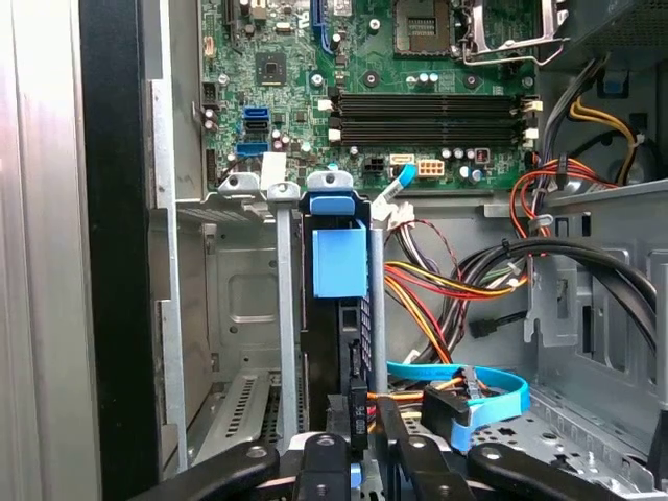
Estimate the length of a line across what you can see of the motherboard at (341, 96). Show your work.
Actual span ≈ 23.5 cm
Endpoints: (201, 96), (533, 96)
Apparent span = 533 - 201 = 332 px
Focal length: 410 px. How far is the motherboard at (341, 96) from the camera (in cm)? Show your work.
Distance from the camera = focal length * actual span / apparent span = 410 * 23.5 / 332 = 29.0 cm
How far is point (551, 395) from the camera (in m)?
0.29
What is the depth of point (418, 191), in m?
0.31
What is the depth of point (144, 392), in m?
0.14
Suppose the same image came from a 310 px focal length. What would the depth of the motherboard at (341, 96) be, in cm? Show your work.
Distance from the camera = focal length * actual span / apparent span = 310 * 23.5 / 332 = 21.9 cm
